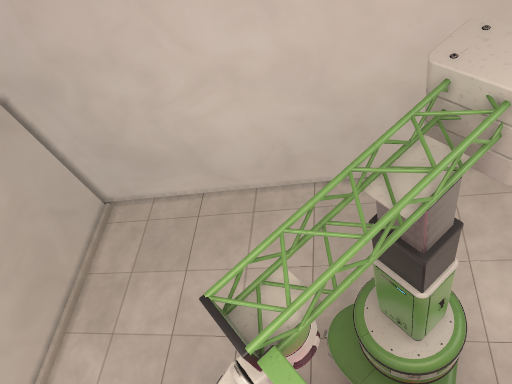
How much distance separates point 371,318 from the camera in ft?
4.86

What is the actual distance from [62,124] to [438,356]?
2.29 m

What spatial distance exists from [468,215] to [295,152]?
39.98 inches

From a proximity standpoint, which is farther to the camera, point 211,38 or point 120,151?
point 120,151

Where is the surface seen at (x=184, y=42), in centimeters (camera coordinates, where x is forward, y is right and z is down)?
(181.8, -33.2, -69.5)

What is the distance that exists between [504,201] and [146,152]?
2.10 metres

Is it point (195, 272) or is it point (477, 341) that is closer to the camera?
point (477, 341)

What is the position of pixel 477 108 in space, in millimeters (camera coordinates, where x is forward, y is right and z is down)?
(820, 464, -175)

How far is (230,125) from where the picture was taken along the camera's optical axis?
2228 millimetres

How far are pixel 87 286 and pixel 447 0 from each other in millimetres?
2571

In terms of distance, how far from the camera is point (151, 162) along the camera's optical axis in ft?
8.47

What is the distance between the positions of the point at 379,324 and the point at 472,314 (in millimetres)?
683

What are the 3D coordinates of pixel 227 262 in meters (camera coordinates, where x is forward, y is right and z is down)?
(2.405, -0.175, 0.433)

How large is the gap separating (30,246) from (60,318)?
0.52 metres

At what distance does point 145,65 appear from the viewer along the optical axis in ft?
6.39

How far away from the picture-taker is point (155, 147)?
2453 mm

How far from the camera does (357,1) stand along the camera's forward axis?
1.58 meters

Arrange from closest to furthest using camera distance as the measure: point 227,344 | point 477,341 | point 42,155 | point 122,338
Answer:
point 477,341 → point 227,344 → point 122,338 → point 42,155

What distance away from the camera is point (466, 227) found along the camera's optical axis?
6.880 feet

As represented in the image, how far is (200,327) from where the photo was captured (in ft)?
7.24

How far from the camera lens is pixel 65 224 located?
2.59 meters

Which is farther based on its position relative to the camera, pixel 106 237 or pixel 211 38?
pixel 106 237

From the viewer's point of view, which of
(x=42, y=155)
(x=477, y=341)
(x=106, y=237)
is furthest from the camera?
(x=106, y=237)
